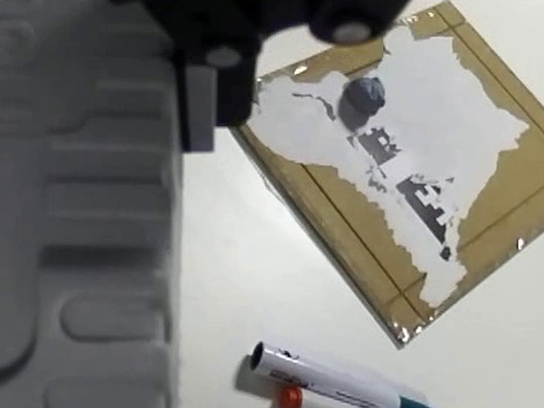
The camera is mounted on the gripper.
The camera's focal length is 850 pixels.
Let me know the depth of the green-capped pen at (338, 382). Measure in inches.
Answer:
18.6 in.
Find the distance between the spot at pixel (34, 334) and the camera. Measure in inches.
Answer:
4.8 in.
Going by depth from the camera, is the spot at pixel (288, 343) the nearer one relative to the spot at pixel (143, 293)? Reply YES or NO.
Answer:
NO.
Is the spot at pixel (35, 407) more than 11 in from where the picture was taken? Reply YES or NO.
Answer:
NO.
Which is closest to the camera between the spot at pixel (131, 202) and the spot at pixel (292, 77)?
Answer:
The spot at pixel (131, 202).
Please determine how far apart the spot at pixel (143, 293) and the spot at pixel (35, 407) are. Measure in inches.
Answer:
0.9 in.
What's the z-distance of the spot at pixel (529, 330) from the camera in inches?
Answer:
22.8 in.
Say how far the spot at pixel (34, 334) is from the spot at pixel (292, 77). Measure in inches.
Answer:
19.4 in.
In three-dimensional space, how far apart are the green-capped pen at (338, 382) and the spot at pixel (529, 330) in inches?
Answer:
6.7 in.
